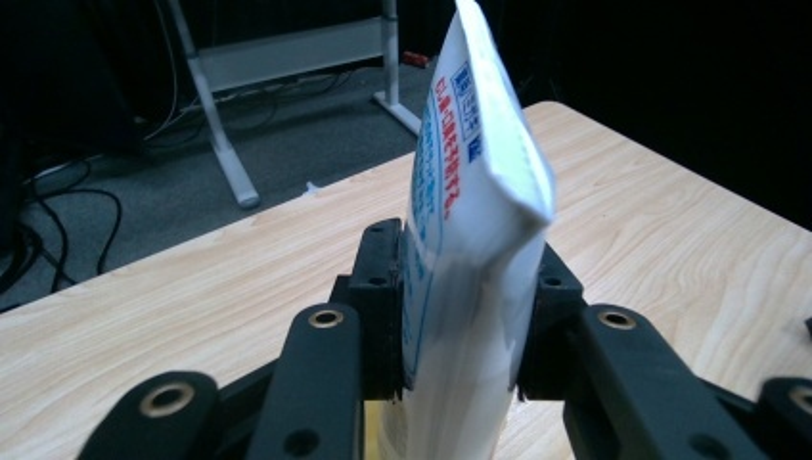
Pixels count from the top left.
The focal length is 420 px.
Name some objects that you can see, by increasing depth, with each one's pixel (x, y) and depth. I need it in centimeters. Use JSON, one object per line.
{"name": "black cable", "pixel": [64, 252], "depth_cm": 124.7}
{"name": "black cable", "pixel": [27, 246], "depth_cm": 126.1}
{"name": "white metal stand", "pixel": [259, 60], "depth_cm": 147.5}
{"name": "black cable", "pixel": [339, 79], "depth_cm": 205.2}

